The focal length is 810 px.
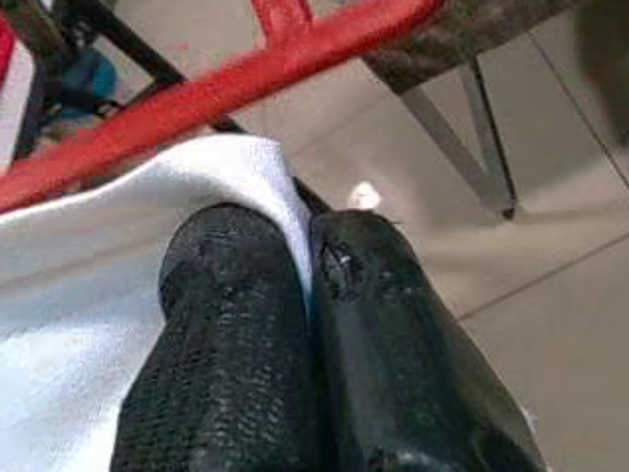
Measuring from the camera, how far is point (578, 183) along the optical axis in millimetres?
1158

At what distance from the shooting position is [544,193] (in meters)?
1.182

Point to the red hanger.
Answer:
[183, 98]

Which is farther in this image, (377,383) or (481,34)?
(481,34)

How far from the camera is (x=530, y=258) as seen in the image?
3.719 feet

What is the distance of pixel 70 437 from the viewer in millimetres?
104

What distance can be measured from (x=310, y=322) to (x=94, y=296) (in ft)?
0.115

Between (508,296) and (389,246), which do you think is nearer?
(389,246)

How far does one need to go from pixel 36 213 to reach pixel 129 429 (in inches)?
1.58

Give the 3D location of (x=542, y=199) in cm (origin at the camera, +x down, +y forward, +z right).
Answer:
(-5.4, 118.0, 32.1)

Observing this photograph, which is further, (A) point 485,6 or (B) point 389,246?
(A) point 485,6

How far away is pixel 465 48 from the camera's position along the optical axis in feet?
3.173

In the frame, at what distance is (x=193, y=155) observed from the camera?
0.088 m

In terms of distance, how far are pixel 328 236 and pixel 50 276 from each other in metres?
0.039

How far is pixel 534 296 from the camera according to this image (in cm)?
110.0

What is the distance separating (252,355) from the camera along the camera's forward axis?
6.5cm

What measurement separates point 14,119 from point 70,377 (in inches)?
22.32

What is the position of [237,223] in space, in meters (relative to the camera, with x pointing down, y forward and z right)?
(-0.001, 0.083, -0.008)
